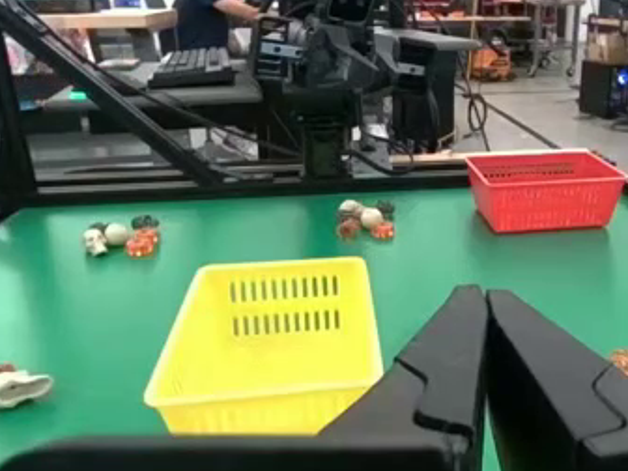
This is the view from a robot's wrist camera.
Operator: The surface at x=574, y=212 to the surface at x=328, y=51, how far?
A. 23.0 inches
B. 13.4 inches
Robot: B
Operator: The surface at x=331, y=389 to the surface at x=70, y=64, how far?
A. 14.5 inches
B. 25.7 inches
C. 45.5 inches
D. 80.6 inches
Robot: B
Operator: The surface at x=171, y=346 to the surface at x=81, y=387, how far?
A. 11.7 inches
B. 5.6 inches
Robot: B
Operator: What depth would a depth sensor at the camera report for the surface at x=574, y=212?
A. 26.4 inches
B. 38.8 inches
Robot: A
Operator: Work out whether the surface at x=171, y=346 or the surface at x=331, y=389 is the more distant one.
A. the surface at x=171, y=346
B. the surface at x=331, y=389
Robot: A
